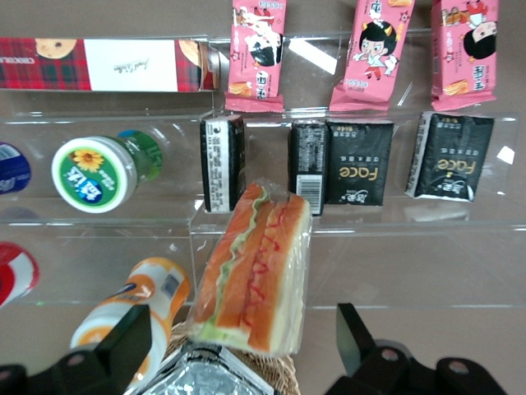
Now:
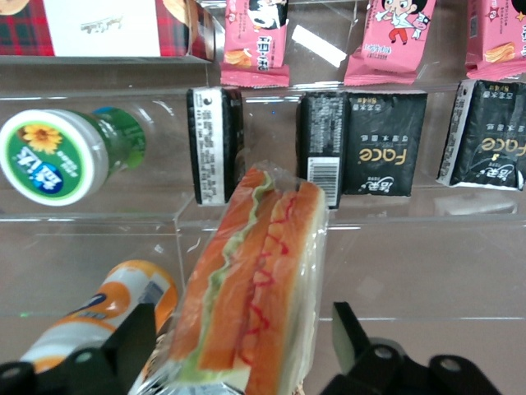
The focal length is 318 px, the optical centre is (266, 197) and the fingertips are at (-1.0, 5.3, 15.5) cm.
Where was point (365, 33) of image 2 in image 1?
[346, 70]
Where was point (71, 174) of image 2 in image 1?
[109, 188]
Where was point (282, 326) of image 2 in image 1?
[274, 300]
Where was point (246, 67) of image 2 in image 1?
[246, 96]
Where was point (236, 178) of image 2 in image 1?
[238, 191]
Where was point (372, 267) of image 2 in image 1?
[355, 266]
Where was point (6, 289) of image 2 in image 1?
[48, 280]
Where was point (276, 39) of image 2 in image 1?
[272, 74]
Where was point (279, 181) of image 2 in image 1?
[273, 194]
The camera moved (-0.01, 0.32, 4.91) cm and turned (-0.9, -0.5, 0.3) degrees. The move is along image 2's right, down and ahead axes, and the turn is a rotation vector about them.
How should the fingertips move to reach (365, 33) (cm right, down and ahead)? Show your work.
In image 1: (346, 70)
Lens distortion: small
Without the rotation = (346, 70) rotated by (0.9, 0.5, -0.3) degrees = (349, 63)
Parallax in y = 63 - 33 = 30 px
Pixels from centre = 63 - 197 = -134 px
Depth = (focal length · move down - pixels from centre · move ahead) / parallax = (318 · 0.32 - (-134) · 4.91) / 30 = (101.76 - (-657.94)) / 30 = 759.7 / 30 = 25.3 cm
Right of the camera ≈ 7.9 cm
Down from the camera ≈ -13.3 cm
From the fingertips = (right, down, depth) - fingertips = (7.9, -13.3, 25.3) - (-1.0, 5.3, 15.5) = (8.9, -18.6, 9.8) cm
If I closed now, would that point be between the fingertips? no
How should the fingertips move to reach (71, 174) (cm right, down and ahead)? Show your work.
In image 1: (109, 188)
Lens distortion: small
Without the rotation = (109, 188) rotated by (0.9, 0.5, -0.3) degrees = (112, 184)
Parallax in x = 112 - 71 = 41 px
Pixels from centre = 112 - 266 = -154 px
Depth = (focal length · move right - pixels from centre · move ahead) / parallax = (318 · (-0.01) - (-154) · 4.91) / 41 = (-3.18 - (-756.14)) / 41 = 752.96 / 41 = 18.4 cm
Right of the camera = (x - centre x) · depth / focal length = (71 - 266) · 18.4 / 318 = -11.3 cm
Down from the camera = (y - centre y) · depth / focal length = (174 - 197) · 18.4 / 318 = -1.3 cm
From the fingertips = (right, down, depth) - fingertips = (-11.3, -1.3, 18.4) - (-1.0, 5.3, 15.5) = (-10.3, -6.6, 2.9) cm
If I closed now, would that point be between the fingertips? no
